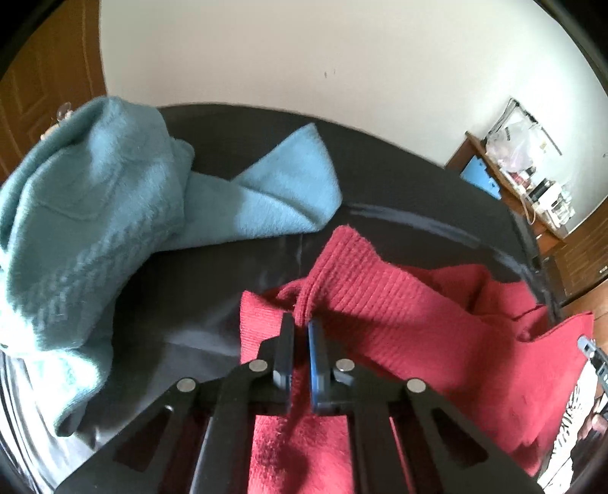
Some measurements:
Relative to the camera, pixel (271,293) sits at a depth of 182 mm.
Comparing pixel (349,323) and pixel (450,411), the smaller distance from the camera belongs to pixel (450,411).
From the lens, pixel (154,150) is about 156 mm away.
Of the pair pixel (132,113) and pixel (440,368), the one farther out is pixel (132,113).
In this image, the depth of pixel (370,318) is roughly 120 mm.
The direct distance between pixel (132,113) and pixel (271,293) works out to 210 mm.
Pixel (370,318) lies at a distance from pixel (440,368) of about 61 mm.
